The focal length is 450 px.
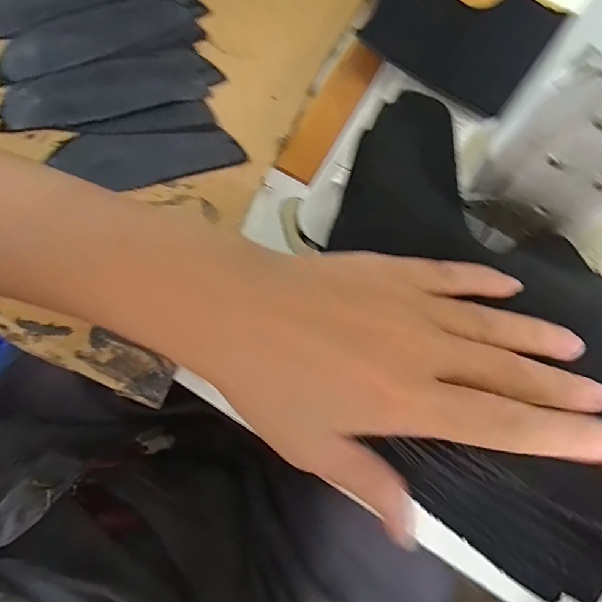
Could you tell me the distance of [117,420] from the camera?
1.421ft

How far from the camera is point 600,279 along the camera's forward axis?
0.200 meters

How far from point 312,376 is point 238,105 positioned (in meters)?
0.224

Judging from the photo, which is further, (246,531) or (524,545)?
(246,531)

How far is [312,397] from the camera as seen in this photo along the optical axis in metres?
0.156

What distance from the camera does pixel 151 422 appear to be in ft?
1.430

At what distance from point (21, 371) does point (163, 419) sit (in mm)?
131

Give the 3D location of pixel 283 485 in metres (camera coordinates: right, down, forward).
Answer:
(-0.016, 0.168, 0.425)

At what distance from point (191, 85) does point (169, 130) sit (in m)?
0.038

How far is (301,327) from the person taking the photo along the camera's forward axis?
0.158 m

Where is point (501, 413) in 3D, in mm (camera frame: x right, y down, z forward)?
(69, 38, 157)

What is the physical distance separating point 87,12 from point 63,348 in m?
0.239

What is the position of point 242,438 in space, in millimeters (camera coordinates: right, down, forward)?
(-57, 133, 454)

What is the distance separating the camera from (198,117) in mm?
307

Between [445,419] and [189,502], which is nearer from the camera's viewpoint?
[445,419]

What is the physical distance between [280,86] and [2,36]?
0.656ft

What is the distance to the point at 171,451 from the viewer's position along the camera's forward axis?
427mm

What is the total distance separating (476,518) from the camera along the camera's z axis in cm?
23.8

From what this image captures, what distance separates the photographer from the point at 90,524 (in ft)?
0.985

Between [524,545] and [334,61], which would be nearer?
[524,545]

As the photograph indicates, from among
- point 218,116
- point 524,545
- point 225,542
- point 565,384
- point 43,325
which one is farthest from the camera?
point 225,542

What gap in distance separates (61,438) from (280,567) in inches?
8.77

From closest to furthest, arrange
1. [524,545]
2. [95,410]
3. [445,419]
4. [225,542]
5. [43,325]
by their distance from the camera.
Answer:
1. [445,419]
2. [524,545]
3. [43,325]
4. [225,542]
5. [95,410]
